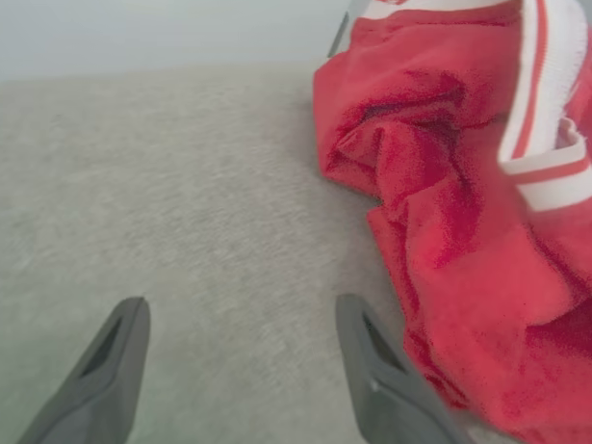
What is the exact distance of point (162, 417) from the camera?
143 mm

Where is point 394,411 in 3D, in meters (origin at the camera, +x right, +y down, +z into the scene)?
(0.015, 0.030, 0.076)

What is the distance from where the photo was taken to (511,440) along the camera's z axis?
0.588 feet

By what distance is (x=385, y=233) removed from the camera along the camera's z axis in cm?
21.3

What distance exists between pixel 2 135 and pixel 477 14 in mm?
209

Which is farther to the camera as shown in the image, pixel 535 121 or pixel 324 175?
pixel 324 175

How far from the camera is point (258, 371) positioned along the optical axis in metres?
0.164

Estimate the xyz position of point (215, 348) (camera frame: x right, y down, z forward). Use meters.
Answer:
(-0.029, 0.044, 0.165)

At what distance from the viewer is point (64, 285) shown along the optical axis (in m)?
0.163

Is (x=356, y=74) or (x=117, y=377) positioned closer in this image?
(x=117, y=377)

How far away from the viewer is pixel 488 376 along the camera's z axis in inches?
5.92

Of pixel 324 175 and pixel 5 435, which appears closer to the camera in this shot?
pixel 5 435

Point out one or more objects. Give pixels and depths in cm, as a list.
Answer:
- garment [519,236]: 16.1 cm

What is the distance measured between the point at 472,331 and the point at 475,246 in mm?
33

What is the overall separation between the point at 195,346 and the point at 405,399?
0.331ft

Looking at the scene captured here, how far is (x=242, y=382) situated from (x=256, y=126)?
5.97 inches

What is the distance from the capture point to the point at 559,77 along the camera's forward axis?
0.163m

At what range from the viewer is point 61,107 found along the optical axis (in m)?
0.228
